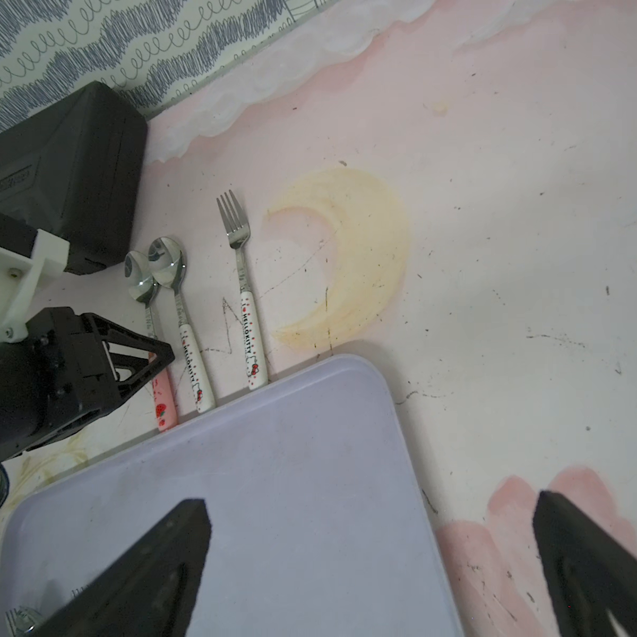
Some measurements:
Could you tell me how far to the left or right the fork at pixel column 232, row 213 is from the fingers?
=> Left by 13.5 centimeters.
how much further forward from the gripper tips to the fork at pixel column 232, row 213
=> 29.0 centimeters.
